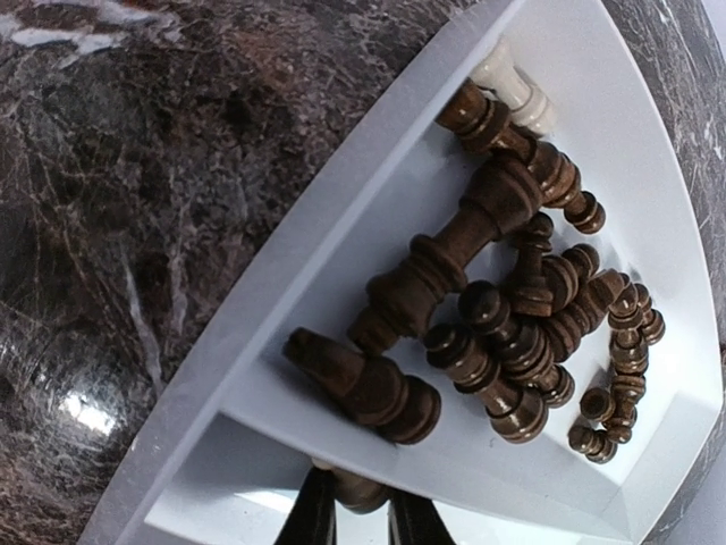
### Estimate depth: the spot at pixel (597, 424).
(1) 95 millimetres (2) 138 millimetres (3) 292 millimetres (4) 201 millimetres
(2)

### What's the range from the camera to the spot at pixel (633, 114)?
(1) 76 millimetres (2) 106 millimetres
(1)

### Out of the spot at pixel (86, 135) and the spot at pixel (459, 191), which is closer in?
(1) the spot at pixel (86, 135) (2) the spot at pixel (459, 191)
(1)

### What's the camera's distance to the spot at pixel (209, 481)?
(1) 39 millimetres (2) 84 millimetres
(2)

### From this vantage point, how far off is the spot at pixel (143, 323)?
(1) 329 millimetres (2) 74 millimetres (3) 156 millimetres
(2)

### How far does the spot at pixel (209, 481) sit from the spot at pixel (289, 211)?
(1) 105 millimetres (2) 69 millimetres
(2)

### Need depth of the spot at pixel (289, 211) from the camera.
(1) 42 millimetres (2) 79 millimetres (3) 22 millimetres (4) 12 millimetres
(2)

